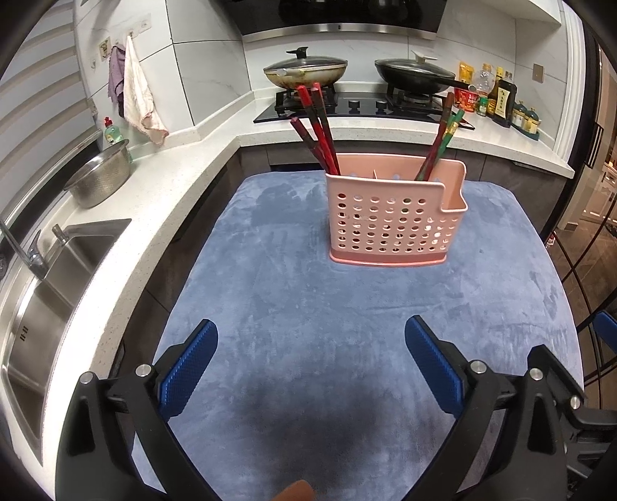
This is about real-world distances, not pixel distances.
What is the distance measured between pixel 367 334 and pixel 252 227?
10.60 inches

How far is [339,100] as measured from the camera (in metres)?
0.788

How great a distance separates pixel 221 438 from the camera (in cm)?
19.4

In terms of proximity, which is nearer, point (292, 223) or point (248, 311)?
point (248, 311)

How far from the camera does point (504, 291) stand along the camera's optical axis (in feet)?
0.890

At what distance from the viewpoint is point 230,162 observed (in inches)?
24.08

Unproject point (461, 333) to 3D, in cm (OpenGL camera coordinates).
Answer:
(19.8, -10.9, -24.8)

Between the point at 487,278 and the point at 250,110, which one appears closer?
the point at 487,278

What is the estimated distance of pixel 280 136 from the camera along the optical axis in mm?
618

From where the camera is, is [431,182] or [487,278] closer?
[431,182]

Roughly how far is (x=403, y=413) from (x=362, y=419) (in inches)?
1.84

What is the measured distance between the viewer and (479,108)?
725 mm

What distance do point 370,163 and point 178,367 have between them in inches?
11.53

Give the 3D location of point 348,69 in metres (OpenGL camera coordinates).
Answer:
(0.187, 0.853, -0.874)

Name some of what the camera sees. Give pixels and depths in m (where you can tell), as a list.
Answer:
- steel sink (42, 292)
- pink perforated utensil caddy (395, 215): 0.265 m
- green chopstick (443, 135): 0.223 m
- metal colander (98, 179)
- blue plush mat (347, 328): 0.279 m

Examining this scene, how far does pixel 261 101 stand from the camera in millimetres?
954

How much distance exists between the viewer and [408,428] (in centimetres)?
18.6

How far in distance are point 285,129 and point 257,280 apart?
0.467 meters
